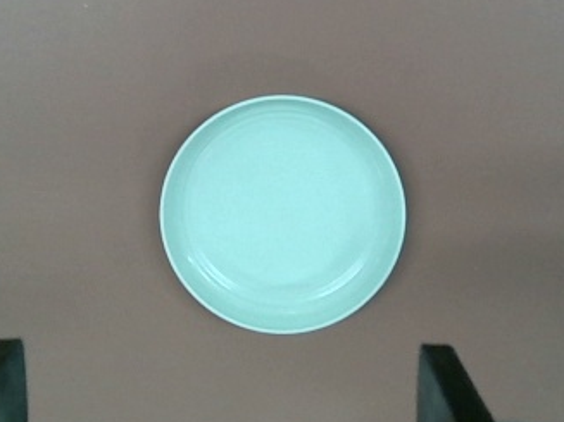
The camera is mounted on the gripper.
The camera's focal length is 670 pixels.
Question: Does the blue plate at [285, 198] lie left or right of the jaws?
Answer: Right.

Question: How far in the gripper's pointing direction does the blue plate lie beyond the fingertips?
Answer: ~38.7 cm.

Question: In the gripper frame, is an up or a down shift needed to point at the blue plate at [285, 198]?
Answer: Down.

